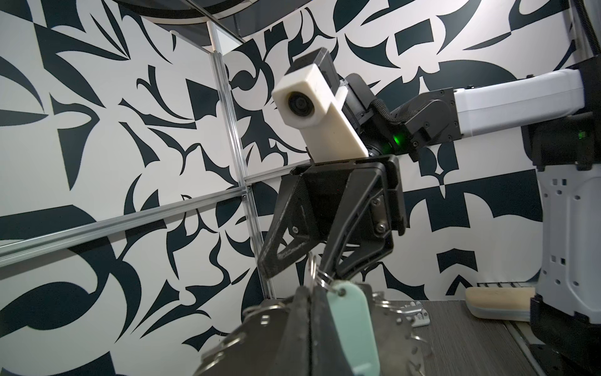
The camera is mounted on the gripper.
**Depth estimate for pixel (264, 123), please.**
32.0 in

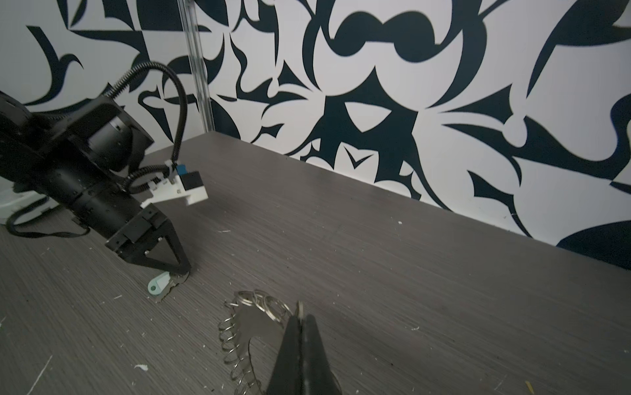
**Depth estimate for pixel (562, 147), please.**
15.6 in

